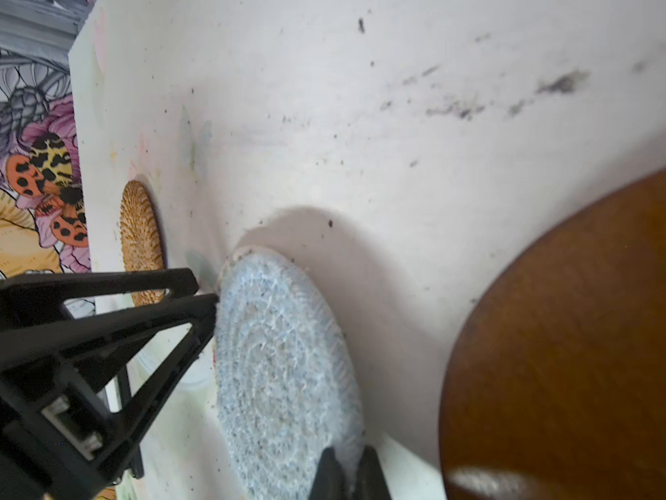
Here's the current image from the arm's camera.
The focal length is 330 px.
Query: By how much does the camera's distance to the spot at pixel (152, 164) exceed its distance to the grey-blue woven coaster at (280, 363) in centimeters? Roughly is fine.
Result: 13 centimeters
Query: The grey-blue woven coaster at (280, 363) to the spot at pixel (378, 362), how far in centimeters? Roughly is fine.
Result: 4 centimeters
Query: Say the depth of the brown disc at (652, 347). Report lengths in centimeters. Roughly is fine.
Result: 5 centimeters
Query: the depth at the spot at pixel (463, 388) in centimeters? Roughly is fine.
Result: 7 centimeters
Query: What's the range from the camera to the spot at pixel (451, 271) in centimeters? Roughly is fine.
Result: 8 centimeters
Query: At what distance from the camera does the spot at pixel (466, 203) appear in centimeters? Roughly is fine.
Result: 8 centimeters
